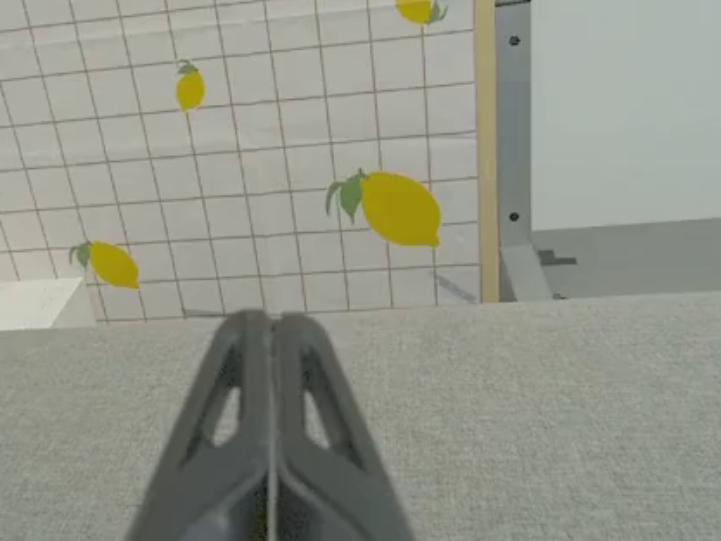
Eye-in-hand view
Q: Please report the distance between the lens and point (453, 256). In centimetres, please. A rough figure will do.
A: Approximately 94 centimetres.
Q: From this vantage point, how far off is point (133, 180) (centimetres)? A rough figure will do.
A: Approximately 92 centimetres.
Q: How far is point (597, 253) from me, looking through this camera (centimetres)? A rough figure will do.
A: Approximately 114 centimetres.
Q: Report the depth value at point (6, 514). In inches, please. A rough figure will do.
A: Approximately 12 inches.
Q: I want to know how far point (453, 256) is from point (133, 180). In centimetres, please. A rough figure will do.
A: Approximately 36 centimetres.
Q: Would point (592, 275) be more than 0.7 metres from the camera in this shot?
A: Yes.
